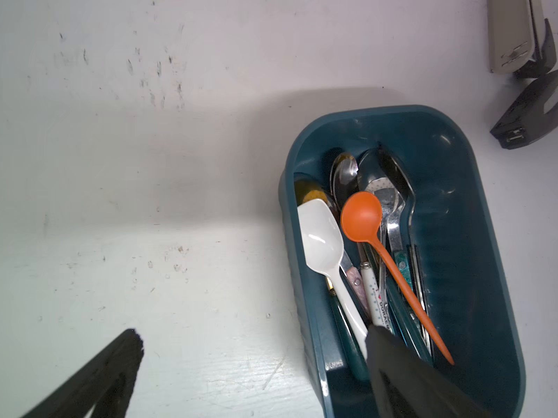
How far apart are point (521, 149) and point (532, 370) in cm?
24.0

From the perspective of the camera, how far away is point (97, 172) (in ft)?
0.618

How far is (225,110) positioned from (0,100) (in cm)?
18.7

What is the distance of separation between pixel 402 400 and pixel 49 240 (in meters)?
0.248

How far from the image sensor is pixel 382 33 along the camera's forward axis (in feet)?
0.935

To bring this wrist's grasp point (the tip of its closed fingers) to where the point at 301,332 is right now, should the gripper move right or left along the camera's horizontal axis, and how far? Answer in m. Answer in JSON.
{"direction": "right", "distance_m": 0.029}

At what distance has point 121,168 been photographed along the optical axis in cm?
19.4

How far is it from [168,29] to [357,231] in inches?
10.03

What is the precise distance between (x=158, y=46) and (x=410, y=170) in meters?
0.273

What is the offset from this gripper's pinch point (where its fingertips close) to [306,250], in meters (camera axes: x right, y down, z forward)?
(0.031, -0.017, 0.106)

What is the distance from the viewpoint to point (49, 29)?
188 millimetres

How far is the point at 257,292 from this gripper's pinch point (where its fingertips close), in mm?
124

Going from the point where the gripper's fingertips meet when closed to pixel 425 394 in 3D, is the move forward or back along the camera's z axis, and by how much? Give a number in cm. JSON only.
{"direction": "back", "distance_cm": 2.5}

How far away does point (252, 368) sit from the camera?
210mm

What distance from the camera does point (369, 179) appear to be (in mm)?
240

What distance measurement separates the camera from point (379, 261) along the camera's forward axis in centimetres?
23.5

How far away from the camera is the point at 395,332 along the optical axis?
0.236m

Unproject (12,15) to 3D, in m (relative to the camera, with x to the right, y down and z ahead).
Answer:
(-0.235, -0.160, 0.181)

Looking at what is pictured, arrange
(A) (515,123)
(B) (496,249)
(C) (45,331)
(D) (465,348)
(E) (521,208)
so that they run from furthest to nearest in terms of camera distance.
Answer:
(E) (521,208)
(A) (515,123)
(D) (465,348)
(B) (496,249)
(C) (45,331)

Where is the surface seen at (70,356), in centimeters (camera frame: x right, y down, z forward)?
(-16.6, 11.0, 17.2)

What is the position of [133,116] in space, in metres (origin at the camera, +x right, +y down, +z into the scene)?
(-0.133, -0.079, 0.201)

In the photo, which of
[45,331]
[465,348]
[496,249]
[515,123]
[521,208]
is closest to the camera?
[45,331]

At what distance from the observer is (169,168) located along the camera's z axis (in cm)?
20.5

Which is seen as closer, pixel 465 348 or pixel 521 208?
pixel 465 348

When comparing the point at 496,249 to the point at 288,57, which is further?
the point at 288,57

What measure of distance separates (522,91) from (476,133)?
100mm

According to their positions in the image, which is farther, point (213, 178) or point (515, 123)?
point (515, 123)
